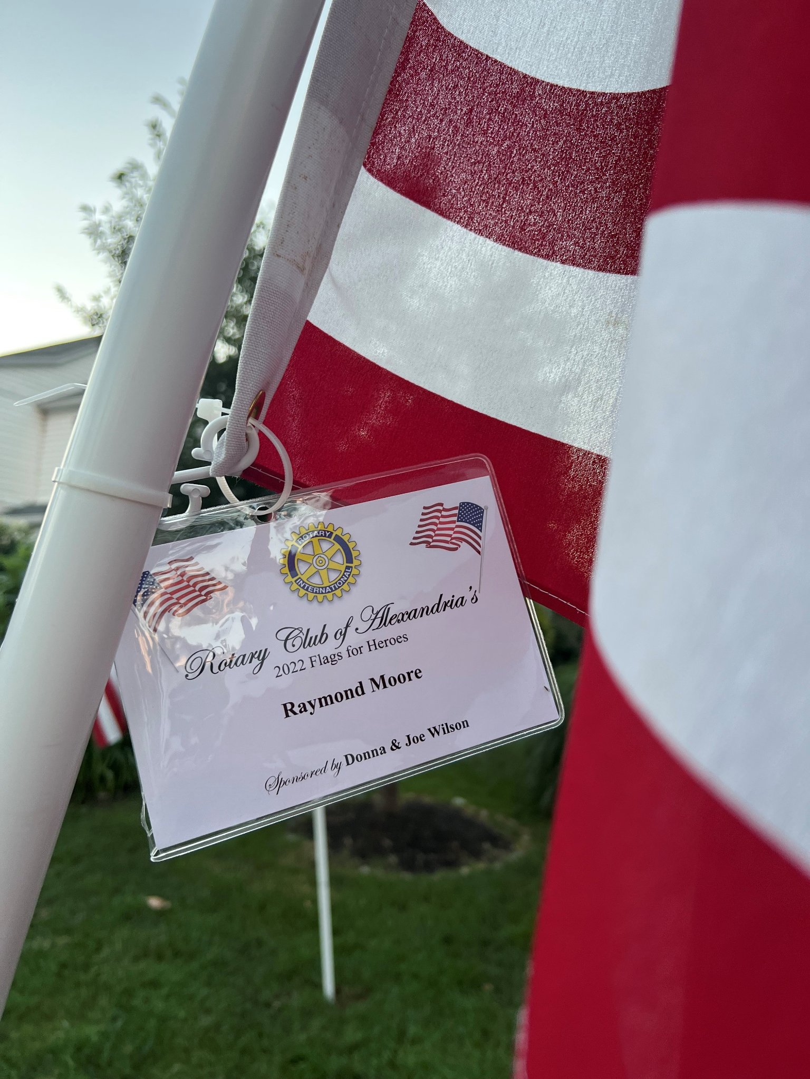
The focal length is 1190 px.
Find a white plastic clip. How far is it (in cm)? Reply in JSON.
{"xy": [246, 461], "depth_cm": 28.6}
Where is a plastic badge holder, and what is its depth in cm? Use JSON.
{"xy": [326, 650], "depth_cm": 29.3}
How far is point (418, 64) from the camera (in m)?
0.355
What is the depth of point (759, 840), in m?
0.186
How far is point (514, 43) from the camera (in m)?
0.352
